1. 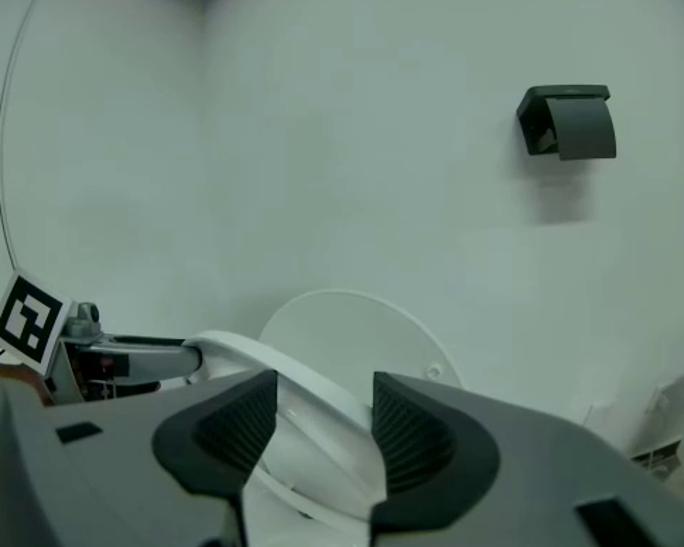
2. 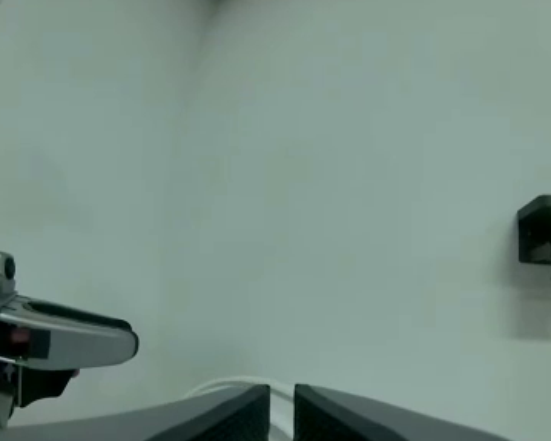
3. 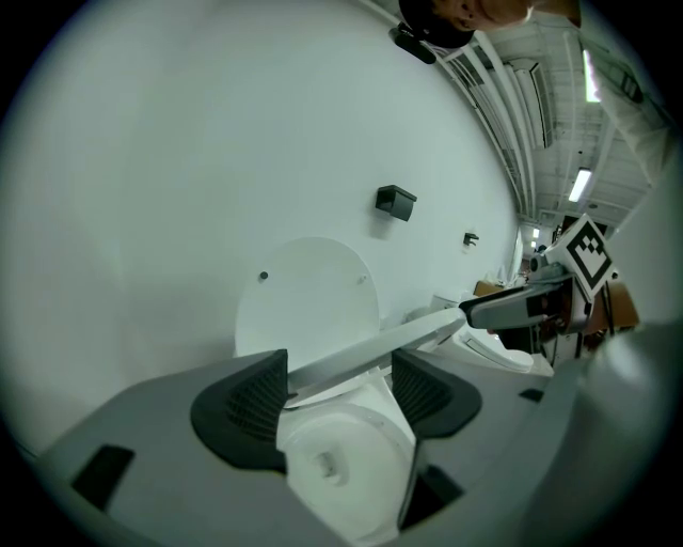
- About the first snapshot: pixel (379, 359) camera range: 24 centimeters
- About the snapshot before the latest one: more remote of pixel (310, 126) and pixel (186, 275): pixel (186, 275)
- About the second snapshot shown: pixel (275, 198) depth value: 61 centimeters
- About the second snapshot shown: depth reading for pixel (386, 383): 36 centimeters
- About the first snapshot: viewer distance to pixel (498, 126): 34 centimeters
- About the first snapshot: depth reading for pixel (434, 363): 21 centimeters
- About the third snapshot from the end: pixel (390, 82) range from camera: 40 centimeters
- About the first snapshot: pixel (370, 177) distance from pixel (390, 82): 24 centimeters
